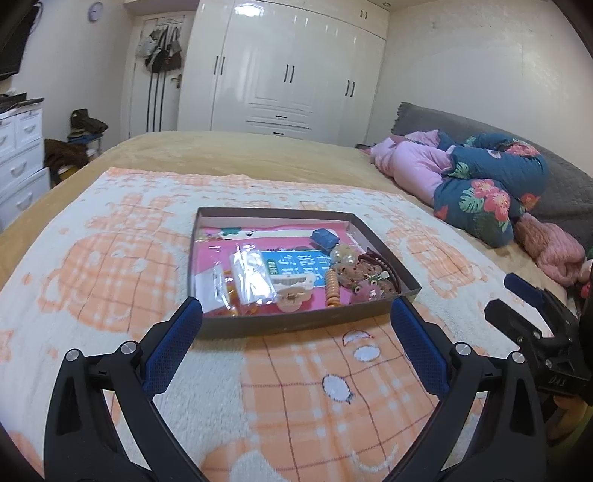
What distance is the brown box at pixel (x=295, y=320) from the camera at? (in centimetres) No need to be exact.
Roughly 23 cm from the viewpoint.

Please estimate how far the orange-and-white blanket at pixel (x=106, y=266) lies from the brown box at pixel (x=295, y=320). (in centimetres) No need to be exact.
Around 27 cm.

Judging from the image, how far is point (x=450, y=92) from point (x=423, y=61)? (in centimetres) No need to be exact.
~58 cm

depth of point (x=329, y=106) relative to the orange-and-white blanket at pixel (x=106, y=266), how much more
(in centimetres) No need to be exact.
Roughly 223 cm farther from the camera.

I want to know how far point (x=306, y=182) is from the camera. (in centimetres) No need to be exact.
Roughly 72 cm.

does point (x=161, y=66) sit further than 100 cm away from the lens
yes

Does the camera see point (x=257, y=145) from a shorter distance than point (x=423, y=61)?
yes

If I'm looking through this camera, how far away is point (x=450, y=92)? (in centimetres) No need to be exact.
Estimated at 147 cm.

